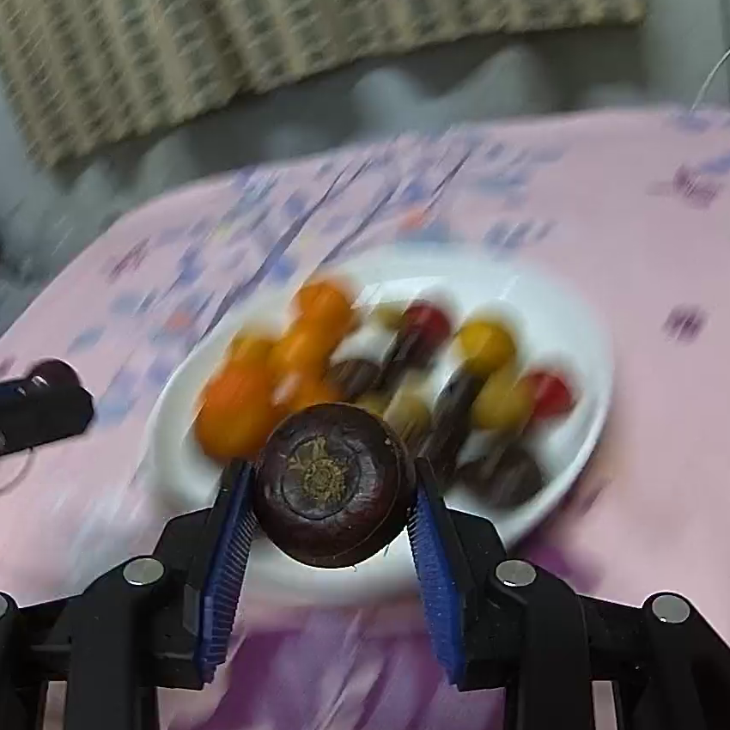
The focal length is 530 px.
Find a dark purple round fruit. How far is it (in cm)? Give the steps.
Position in the image: (335, 477)
Edges: (333, 404), (333, 567)
Span in pixels = 567 − 404 = 163 px
True span ≈ 3.7 cm
Depth = focal length × true span ÷ span in pixels = 530 × 3.7 ÷ 163 = 12.0 cm
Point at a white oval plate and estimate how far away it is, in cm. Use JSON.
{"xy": [559, 333], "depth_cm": 27.4}
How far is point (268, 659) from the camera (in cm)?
19.6
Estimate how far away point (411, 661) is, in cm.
17.9
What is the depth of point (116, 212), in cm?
131.5
